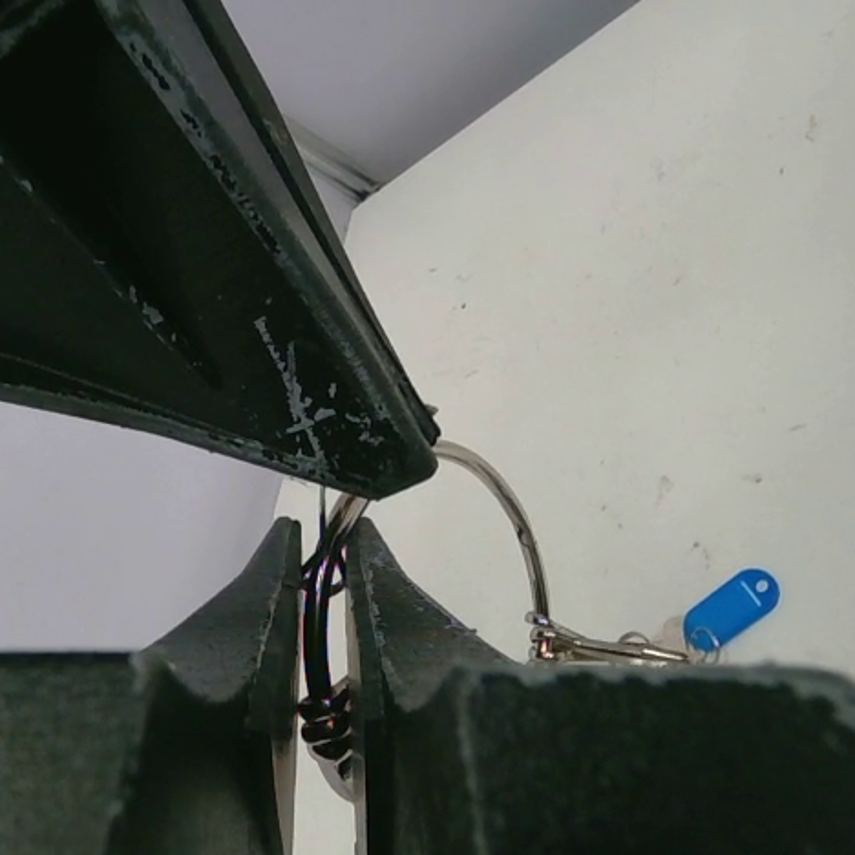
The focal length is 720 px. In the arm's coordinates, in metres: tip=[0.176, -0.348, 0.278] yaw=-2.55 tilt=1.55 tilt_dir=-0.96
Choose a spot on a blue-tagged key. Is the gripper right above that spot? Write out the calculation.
Blue-tagged key: pixel (746, 598)
Going straight down, the gripper lands at: (332, 532)
Offset right in the image ~ -0.029 m, after correcting for the viewing angle (in raw pixels, the point is right of the landing spot)
Offset up in the image ~ 0.070 m, after correcting for the viewing angle (in raw pixels, the point is below the landing spot)
Image right, in the arm's axes = (cos(yaw), sin(yaw)) = (cos(-2.55), sin(-2.55)) = (-0.830, -0.558)
Image up, in the arm's axes = (-sin(yaw), cos(yaw)) = (0.558, -0.830)
Move = offset right * image right + offset up * image up = -0.029 * (-0.830, -0.558) + 0.070 * (0.558, -0.830) = (0.063, -0.042) m
New position = tip + move = (0.176, -0.348) + (0.063, -0.042) = (0.239, -0.390) m
Distance to move = sqrt(0.063**2 + (-0.042)**2) = 0.076 m
Lined up (within 0.02 m)? 0.076 >= 0.02, so no
